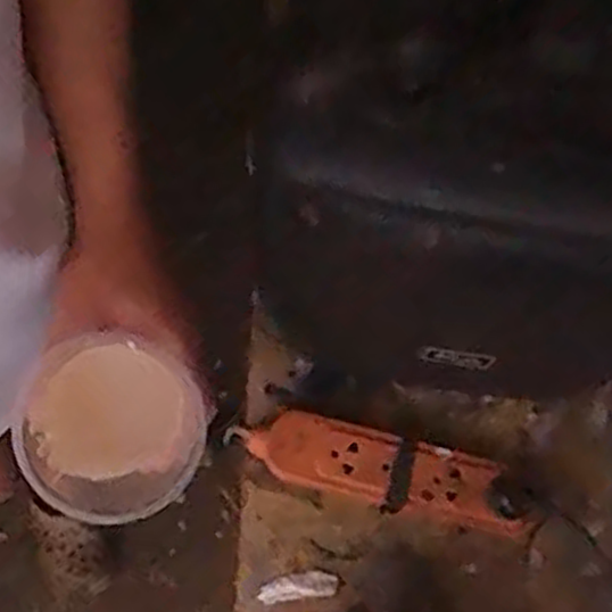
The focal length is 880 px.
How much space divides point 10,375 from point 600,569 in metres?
0.445

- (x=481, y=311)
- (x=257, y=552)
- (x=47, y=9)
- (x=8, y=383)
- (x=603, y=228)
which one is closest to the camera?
(x=603, y=228)

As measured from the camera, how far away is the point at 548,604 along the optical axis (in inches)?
25.53

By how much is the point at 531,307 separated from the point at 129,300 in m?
0.371

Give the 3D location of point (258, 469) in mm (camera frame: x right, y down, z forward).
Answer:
(-37, 128, 681)

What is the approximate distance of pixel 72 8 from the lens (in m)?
0.455

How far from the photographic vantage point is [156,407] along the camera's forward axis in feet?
1.603

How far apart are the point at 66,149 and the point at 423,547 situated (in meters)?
0.391

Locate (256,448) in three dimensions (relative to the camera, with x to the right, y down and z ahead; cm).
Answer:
(-3.8, 11.0, 67.1)

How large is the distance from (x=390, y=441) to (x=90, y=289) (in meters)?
0.273

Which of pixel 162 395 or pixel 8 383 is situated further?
pixel 8 383

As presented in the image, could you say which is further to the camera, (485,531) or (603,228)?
(485,531)

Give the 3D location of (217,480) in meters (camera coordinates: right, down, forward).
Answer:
(-0.132, 0.262, 1.299)

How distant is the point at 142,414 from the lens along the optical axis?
1.600 feet

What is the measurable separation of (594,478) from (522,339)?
0.122m

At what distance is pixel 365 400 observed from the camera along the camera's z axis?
0.710 meters

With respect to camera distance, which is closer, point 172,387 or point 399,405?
point 172,387

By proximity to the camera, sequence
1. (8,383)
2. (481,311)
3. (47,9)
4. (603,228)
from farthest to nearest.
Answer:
1. (481,311)
2. (8,383)
3. (47,9)
4. (603,228)

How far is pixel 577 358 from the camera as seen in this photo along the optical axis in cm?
71.2

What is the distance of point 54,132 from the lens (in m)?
0.484

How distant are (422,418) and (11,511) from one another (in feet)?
2.702

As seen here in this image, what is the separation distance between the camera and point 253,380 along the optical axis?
70.1 cm

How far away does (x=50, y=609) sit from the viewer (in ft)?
4.118
